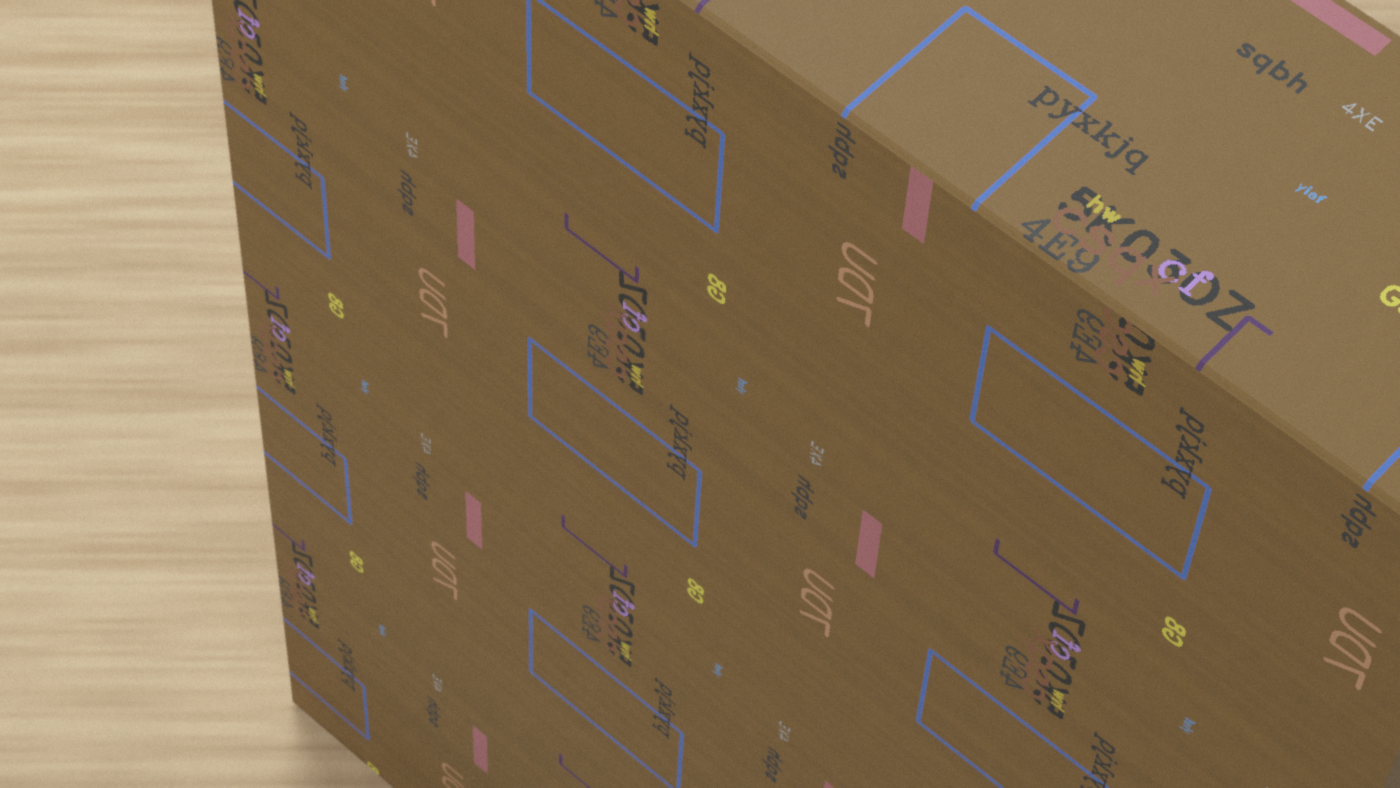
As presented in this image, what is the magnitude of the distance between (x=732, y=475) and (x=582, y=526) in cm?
5.2

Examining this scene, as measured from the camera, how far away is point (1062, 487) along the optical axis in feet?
1.436

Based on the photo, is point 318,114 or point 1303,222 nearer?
point 1303,222

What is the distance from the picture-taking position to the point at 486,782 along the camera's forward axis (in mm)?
645

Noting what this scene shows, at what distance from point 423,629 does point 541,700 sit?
0.030 meters

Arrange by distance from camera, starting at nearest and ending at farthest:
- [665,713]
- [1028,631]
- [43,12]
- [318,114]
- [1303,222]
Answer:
[1303,222] → [1028,631] → [318,114] → [665,713] → [43,12]

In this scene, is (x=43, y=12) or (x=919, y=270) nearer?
(x=919, y=270)

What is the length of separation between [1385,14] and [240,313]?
0.269 meters

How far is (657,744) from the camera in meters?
0.578

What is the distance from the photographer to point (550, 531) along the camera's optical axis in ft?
1.820

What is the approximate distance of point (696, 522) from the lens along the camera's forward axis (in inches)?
20.32

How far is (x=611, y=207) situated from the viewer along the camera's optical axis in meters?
0.474

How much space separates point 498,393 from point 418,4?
80mm

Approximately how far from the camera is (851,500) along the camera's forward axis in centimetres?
47.8

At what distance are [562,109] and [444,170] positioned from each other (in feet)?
0.132

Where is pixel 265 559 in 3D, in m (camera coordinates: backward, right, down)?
(-0.711, -0.087, 0.033)

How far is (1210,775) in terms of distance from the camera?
0.457 meters

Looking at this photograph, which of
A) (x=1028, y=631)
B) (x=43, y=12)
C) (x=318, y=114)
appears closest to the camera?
(x=1028, y=631)

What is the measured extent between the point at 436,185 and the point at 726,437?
0.186 feet

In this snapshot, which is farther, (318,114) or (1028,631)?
(318,114)

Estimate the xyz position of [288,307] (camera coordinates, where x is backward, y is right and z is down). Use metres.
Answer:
(-0.572, -0.067, -0.014)

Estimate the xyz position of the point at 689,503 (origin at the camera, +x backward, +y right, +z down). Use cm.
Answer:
(-51.4, -0.2, 1.6)

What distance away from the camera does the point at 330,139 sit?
52.2cm
